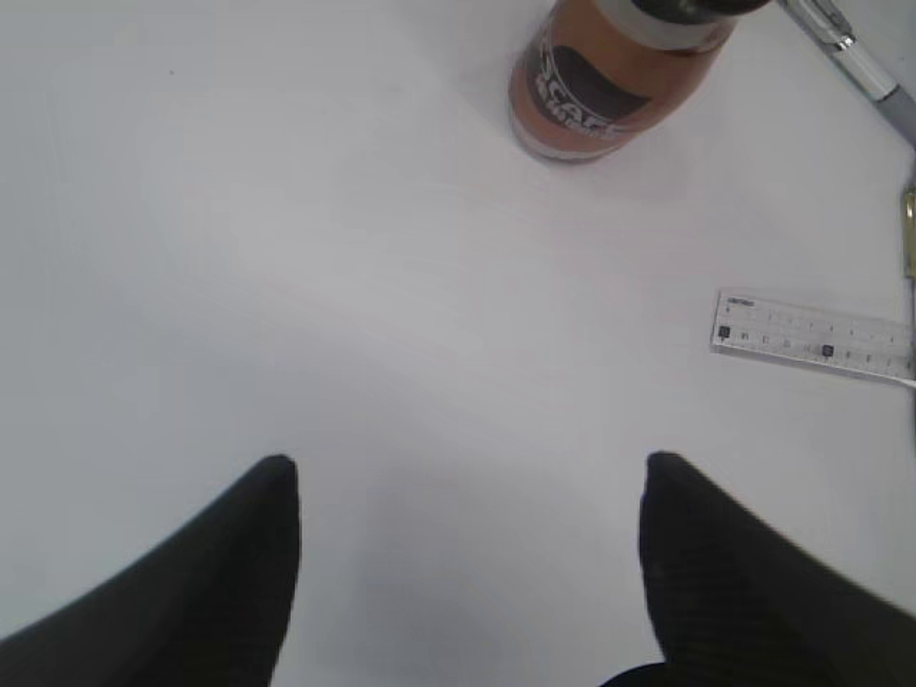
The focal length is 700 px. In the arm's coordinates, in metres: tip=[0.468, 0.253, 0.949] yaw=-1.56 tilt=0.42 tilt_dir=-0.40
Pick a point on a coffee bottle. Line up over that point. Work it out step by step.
Coffee bottle: at (608, 79)
Going straight down, the gripper lands at: (389, 399)
Gap right in the picture ≈ 0.062 m
Gap up in the picture ≈ 0.109 m
Picture right, in the arm's axes = (cos(yaw), sin(yaw)) = (cos(-1.56), sin(-1.56)) = (0.011, -1.000)
Picture up, in the arm's axes = (-sin(yaw), cos(yaw)) = (1.000, 0.011)
Move = gap right * picture right + gap up * picture up = 0.062 * (0.011, -1.000) + 0.109 * (1.000, 0.011) = (0.110, -0.061) m
Goal = tip + move = (0.468, 0.253) + (0.110, -0.061) = (0.578, 0.192) m
Distance to move = sqrt(0.110^2 + (-0.061)^2) = 0.126 m
Already lined up (within 0.02 m)? 0.126 >= 0.02, so no
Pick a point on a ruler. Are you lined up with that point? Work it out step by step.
Ruler: at (809, 337)
Going straight down, the gripper lands at: (389, 399)
Gap right in the picture ≈ 0.196 m
Gap up in the picture ≈ 0.028 m
Picture right, in the arm's axes = (cos(yaw), sin(yaw)) = (cos(-1.56), sin(-1.56)) = (0.011, -1.000)
Picture up, in the arm's axes = (-sin(yaw), cos(yaw)) = (1.000, 0.011)
Move = gap right * picture right + gap up * picture up = 0.196 * (0.011, -1.000) + 0.028 * (1.000, 0.011) = (0.030, -0.196) m
Goal = tip + move = (0.468, 0.253) + (0.030, -0.196) = (0.498, 0.057) m
Distance to move = sqrt(0.030^2 + (-0.196)^2) = 0.198 m
Lined up (within 0.02 m)? 0.198 >= 0.02, so no
